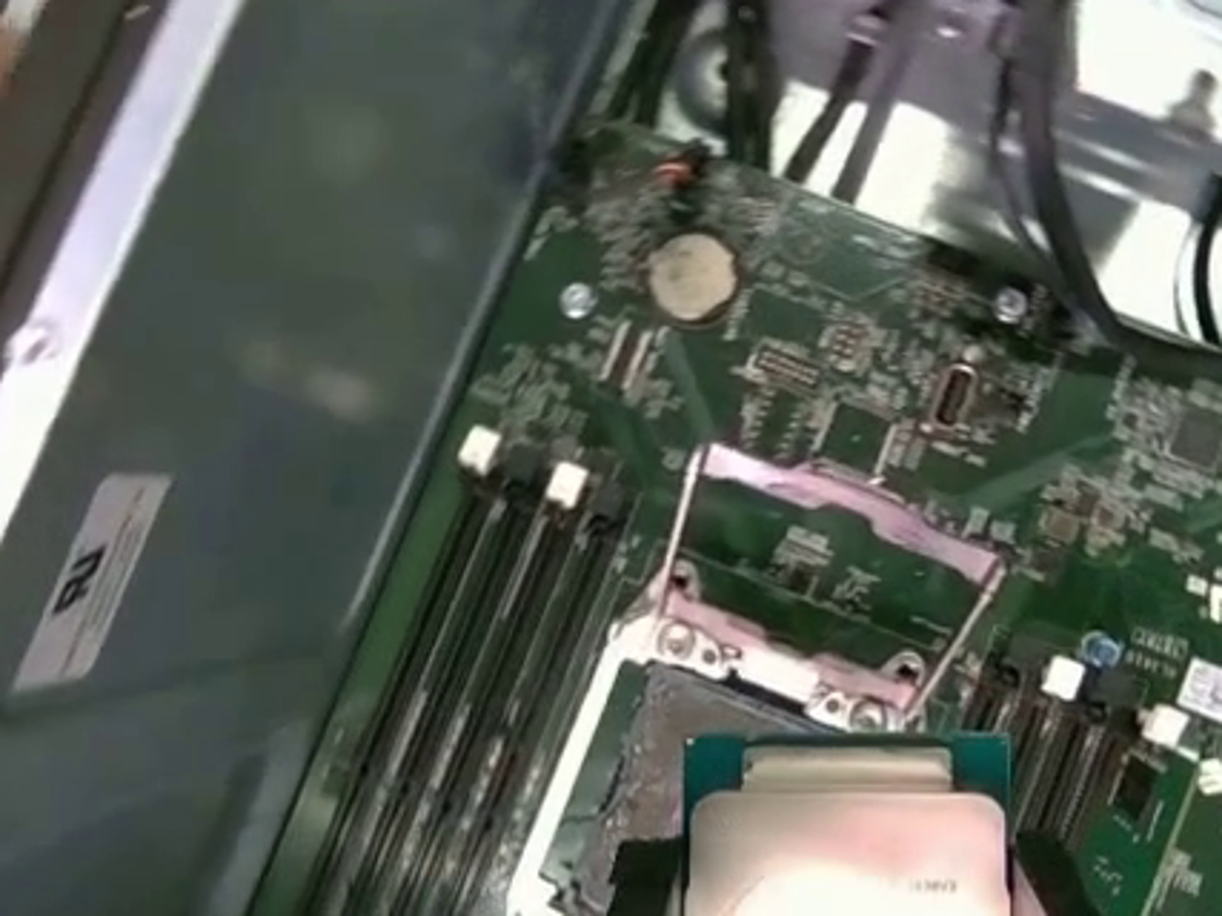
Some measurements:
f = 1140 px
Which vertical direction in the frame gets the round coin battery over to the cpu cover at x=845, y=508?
Down.

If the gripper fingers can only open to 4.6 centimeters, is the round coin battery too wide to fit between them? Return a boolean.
False

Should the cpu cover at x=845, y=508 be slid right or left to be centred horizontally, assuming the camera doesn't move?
Left.

